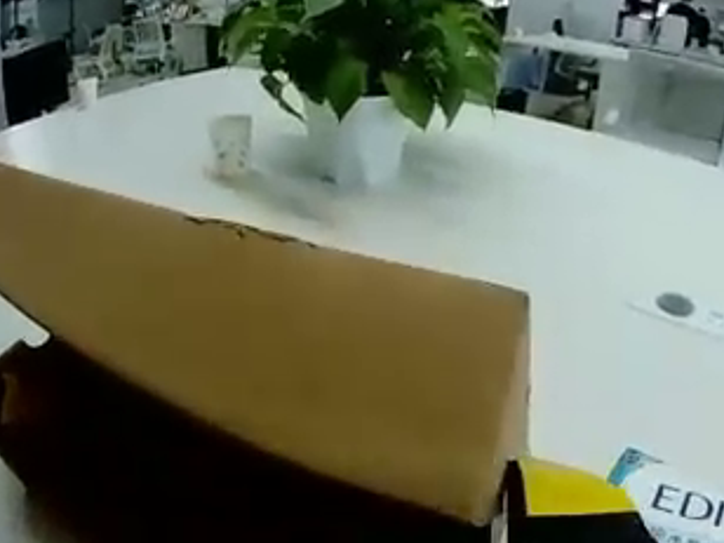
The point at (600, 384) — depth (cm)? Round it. 34 cm.
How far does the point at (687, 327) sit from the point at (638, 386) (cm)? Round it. 11 cm or so.
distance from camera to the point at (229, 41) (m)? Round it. Close to 0.59 m.
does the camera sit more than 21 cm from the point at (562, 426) Yes
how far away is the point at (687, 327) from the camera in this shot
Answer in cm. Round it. Close to 38 cm.
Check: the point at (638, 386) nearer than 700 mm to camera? Yes
